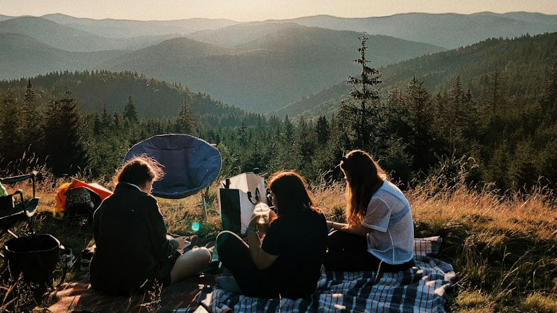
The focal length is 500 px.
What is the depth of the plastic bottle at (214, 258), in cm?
489.5
